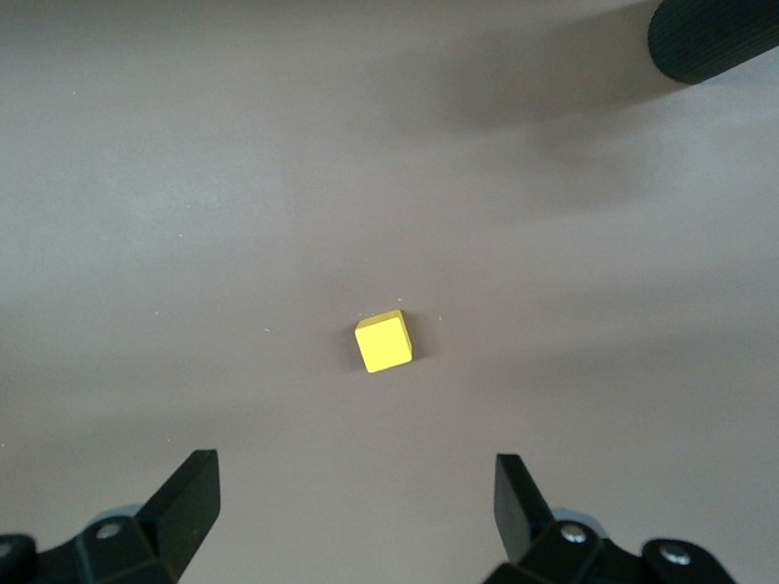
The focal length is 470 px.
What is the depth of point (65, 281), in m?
0.55
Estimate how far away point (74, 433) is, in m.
0.57
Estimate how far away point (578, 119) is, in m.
0.50
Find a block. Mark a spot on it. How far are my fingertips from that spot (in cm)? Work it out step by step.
Where the fingertips would meet: pixel (361, 465), depth ≈ 16.4 cm
Block: pixel (384, 342), depth ≈ 49.0 cm
Ahead = object depth - fingertip depth = 49.0 - 16.4 = 32.6 cm
Right of the fingertips ≈ 0.2 cm
Down from the fingertips ≈ -0.9 cm
Straight-line distance = √(ahead² + right² + down²) = √(32.6² + 0.2² + (-0.9)²) = 32.6 cm
